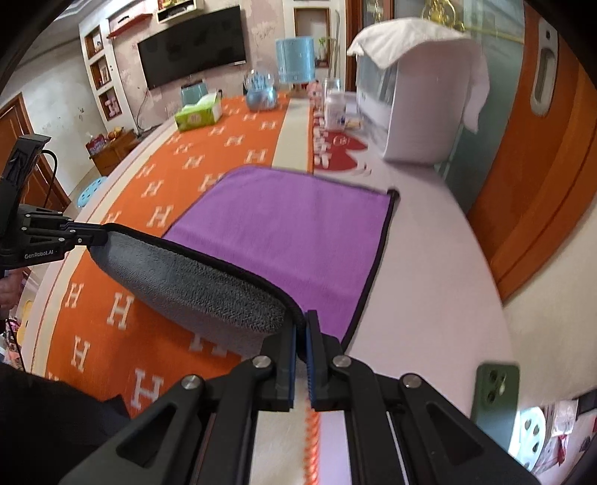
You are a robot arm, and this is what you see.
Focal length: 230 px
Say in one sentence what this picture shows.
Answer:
Black grippers hold a purple and grey cloth by its edge above a table with an orange runner patterned with the letter H.
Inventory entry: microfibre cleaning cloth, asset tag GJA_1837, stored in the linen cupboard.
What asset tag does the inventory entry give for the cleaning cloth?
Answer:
GJA_1837
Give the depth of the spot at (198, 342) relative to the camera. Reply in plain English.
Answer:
It's about 8.4 inches away.
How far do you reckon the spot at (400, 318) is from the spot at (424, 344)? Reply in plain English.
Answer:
Approximately 1.6 inches.
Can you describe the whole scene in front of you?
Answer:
A purple cloth with a grey underside and black trim is partly folded on a table, with black grippers holding its edge. An orange runner with a pattern of letter H's lies beneath it, and a tissue box, a blue jug and a white appliance draped with a cloth are towards the far end. Beyond the table are a wall-mounted television, shelves and wooden doors.
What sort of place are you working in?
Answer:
A room in a home
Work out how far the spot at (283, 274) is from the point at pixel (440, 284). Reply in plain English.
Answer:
The distance is about 7.6 inches.
